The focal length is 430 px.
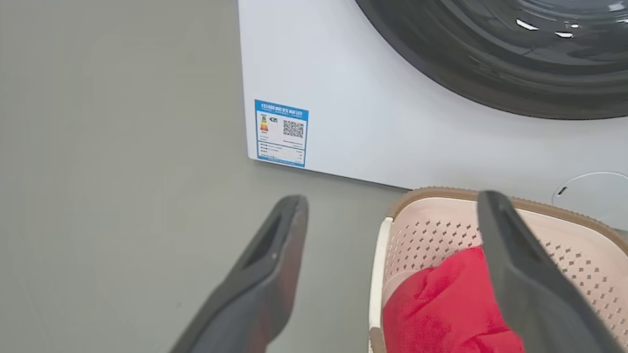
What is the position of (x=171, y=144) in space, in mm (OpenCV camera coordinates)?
(-206, -50, 673)

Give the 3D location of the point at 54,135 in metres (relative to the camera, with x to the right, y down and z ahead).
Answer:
(-0.365, -0.061, 0.675)

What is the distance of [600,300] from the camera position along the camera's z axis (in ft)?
1.49

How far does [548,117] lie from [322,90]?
25.7cm

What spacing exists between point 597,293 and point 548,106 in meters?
0.23

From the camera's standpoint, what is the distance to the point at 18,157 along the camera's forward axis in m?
0.65

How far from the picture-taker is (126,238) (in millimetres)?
575

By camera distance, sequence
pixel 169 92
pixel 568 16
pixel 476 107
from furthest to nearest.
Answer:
pixel 169 92 → pixel 476 107 → pixel 568 16

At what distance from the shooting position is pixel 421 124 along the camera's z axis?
19.99 inches

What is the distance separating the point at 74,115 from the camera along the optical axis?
27.65 inches

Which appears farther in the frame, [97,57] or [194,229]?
[97,57]

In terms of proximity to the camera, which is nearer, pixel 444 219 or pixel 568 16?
pixel 568 16

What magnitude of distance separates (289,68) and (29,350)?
392 millimetres

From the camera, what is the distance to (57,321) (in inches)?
20.15

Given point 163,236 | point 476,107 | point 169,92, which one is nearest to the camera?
point 476,107

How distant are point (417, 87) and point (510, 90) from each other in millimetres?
103

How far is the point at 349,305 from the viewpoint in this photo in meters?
0.53

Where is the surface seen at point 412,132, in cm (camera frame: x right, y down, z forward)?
(12.0, -5.5, 52.1)

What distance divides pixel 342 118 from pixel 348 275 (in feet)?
0.64

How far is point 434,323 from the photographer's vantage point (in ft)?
1.41

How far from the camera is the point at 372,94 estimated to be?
0.49 meters

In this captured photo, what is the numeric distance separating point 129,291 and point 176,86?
0.35 m

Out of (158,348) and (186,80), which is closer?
(158,348)
